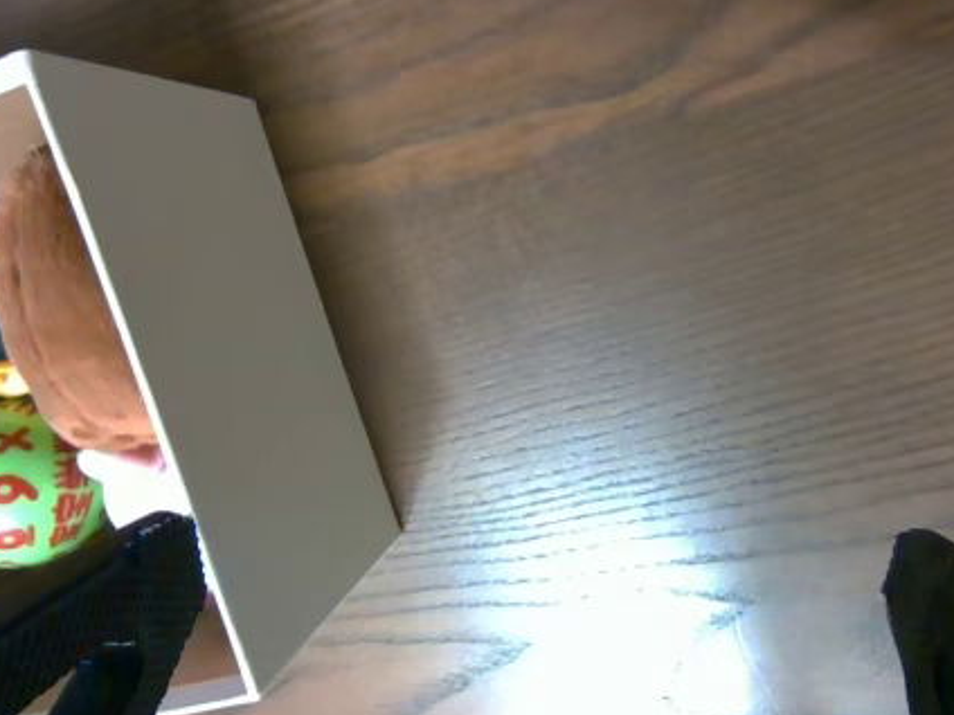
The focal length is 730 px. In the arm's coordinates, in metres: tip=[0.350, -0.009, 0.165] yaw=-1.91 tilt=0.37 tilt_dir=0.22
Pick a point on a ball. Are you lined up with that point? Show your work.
Ball: at (12, 504)
Where the gripper would land: (637, 349)
Error right in the picture ~ -0.224 m
Error up in the picture ~ -0.058 m
Picture right, in the arm's axes = (cos(yaw), sin(yaw)) = (cos(-1.91), sin(-1.91)) = (-0.333, -0.943)
Picture up, in the arm's axes = (-sin(yaw), cos(yaw)) = (0.943, -0.333)
Move = error right * picture right + error up * picture up = -0.224 * (-0.333, -0.943) + (-0.058) * (0.943, -0.333) = (0.020, 0.231) m
New position = tip + move = (0.350, -0.009) + (0.020, 0.231) = (0.370, 0.222) m
Length of the move = sqrt(0.020**2 + 0.231**2) = 0.232 m
Lined up (within 0.02 m)? 0.232 >= 0.02, so no
